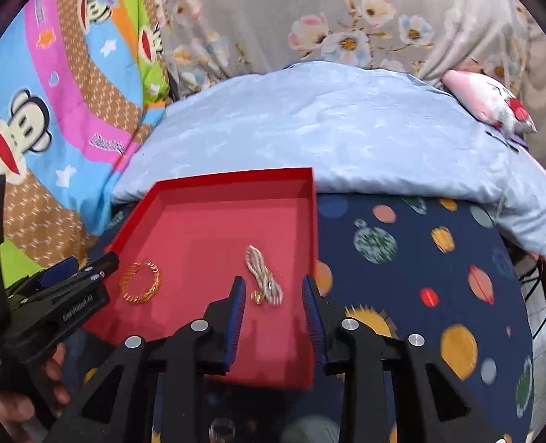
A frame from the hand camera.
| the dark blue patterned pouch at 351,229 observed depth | no dark blue patterned pouch in view |
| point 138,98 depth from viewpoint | 519 millimeters |
